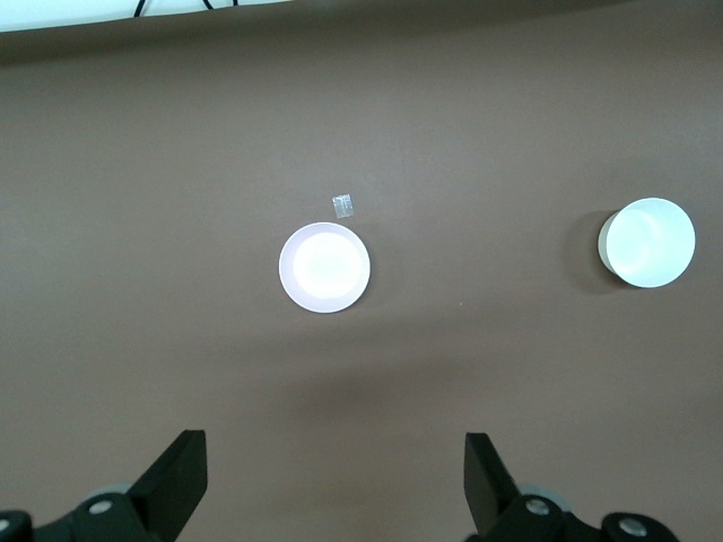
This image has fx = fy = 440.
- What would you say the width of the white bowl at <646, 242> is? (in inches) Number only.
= 4.9
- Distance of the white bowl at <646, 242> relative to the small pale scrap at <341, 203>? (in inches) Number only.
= 17.0
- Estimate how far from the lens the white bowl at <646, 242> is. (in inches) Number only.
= 24.0
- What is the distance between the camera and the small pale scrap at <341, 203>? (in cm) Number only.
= 61.3
